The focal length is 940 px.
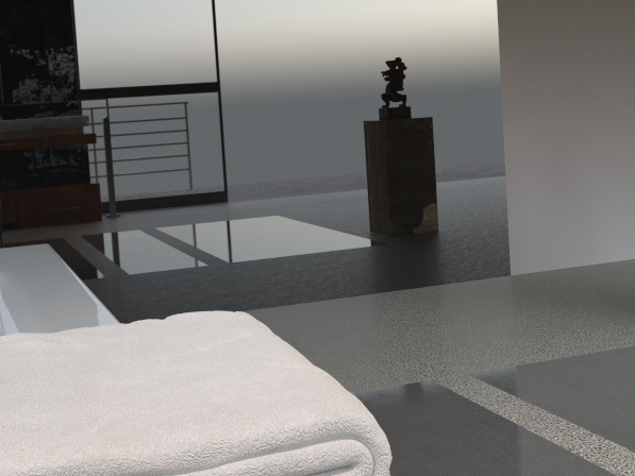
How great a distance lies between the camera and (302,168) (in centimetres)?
386

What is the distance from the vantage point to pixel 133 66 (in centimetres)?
356

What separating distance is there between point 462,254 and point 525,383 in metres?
1.51

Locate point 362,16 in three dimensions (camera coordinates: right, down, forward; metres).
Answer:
(0.19, -0.92, 3.89)

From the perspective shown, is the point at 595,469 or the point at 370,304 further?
the point at 370,304

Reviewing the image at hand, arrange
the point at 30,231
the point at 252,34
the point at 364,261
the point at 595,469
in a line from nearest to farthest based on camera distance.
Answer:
the point at 595,469 → the point at 30,231 → the point at 252,34 → the point at 364,261

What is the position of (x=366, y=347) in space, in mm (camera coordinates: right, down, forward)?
(159, 361, 3175)

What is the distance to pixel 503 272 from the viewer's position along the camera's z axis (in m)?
4.27

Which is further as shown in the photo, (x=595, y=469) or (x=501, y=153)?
(x=501, y=153)

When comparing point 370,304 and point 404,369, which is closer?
point 404,369

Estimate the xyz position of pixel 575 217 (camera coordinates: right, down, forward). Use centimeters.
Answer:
(117, -10, 439)

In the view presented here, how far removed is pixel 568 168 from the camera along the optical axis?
14.3ft

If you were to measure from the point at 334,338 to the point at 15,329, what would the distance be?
1.96 meters

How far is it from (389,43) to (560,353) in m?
1.57

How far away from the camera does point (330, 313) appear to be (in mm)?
3709

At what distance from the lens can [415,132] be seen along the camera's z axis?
4039 millimetres

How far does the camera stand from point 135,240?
364cm

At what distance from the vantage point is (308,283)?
3.93m

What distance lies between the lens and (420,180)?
407 cm

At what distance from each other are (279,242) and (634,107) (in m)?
1.83

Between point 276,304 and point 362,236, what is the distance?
47 cm

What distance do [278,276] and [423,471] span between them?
72.0 inches

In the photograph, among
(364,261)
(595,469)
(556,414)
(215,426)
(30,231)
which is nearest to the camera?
(215,426)
